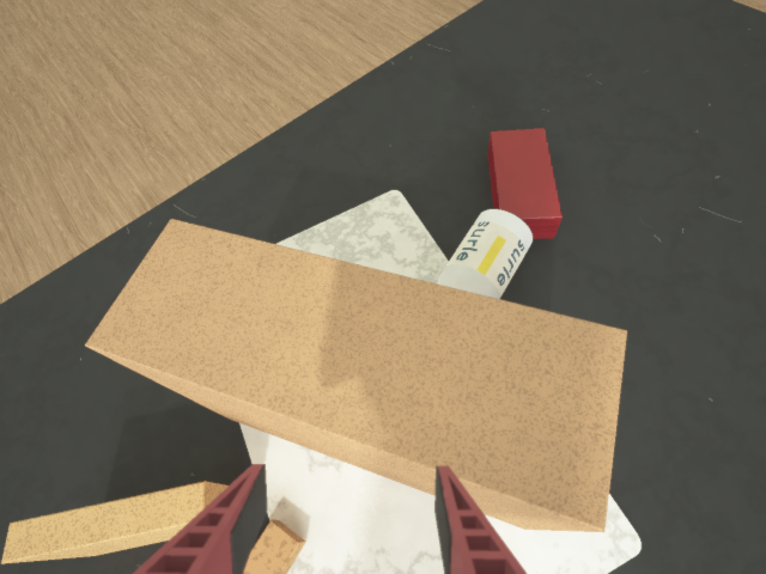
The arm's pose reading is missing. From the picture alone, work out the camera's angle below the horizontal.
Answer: 61 degrees.
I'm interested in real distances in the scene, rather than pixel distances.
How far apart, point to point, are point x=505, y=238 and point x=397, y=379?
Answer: 20.8 centimetres.
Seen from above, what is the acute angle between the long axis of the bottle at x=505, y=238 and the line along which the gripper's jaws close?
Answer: 58 degrees.
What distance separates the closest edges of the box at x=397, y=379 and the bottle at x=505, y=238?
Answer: 3.8 centimetres.
